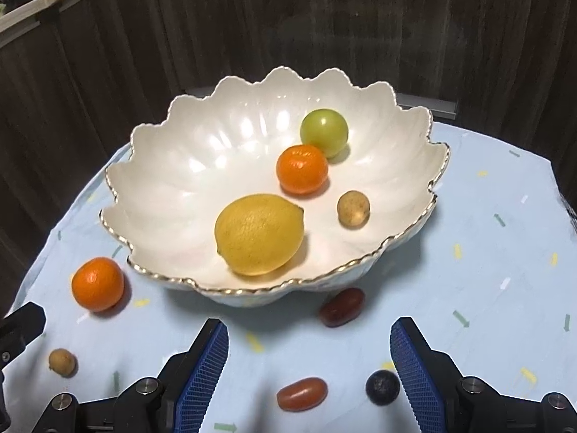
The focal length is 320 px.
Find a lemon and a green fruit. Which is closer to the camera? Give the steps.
Lemon: at (259, 231), depth ~ 19.3 cm
Green fruit: at (325, 129), depth ~ 27.8 cm
Compare the depths: 19.3 < 27.8
Answer: lemon
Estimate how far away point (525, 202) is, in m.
0.259
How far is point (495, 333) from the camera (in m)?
0.186
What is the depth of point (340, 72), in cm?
30.8
